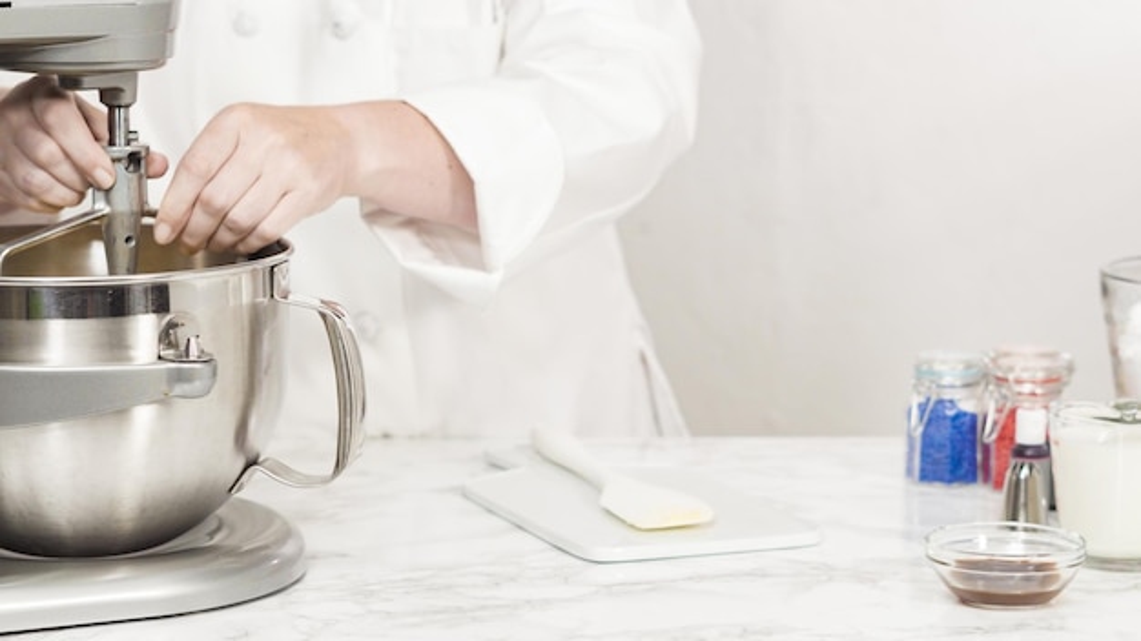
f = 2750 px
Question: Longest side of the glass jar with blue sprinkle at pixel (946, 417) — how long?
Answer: In real life, the glass jar with blue sprinkle at pixel (946, 417) is about 0.10m long.

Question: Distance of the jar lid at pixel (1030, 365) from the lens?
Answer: Measured from the camera, the jar lid at pixel (1030, 365) is 2.01m away.

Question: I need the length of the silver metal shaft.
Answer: Measured end to end, the silver metal shaft is approximately 0.11m.

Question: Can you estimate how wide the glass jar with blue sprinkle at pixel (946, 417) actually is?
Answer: From the image, the width of the glass jar with blue sprinkle at pixel (946, 417) is estimated at 0.06m.

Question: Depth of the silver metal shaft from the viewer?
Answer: The camera sees the silver metal shaft at a depth of 1.83m.

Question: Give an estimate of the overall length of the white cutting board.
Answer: The overall length of the white cutting board works out to 0.25m.

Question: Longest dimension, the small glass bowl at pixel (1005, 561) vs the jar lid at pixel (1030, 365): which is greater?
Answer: Looking at the small glass bowl at pixel (1005, 561) and the jar lid at pixel (1030, 365), the one that is larger in reality is the small glass bowl.

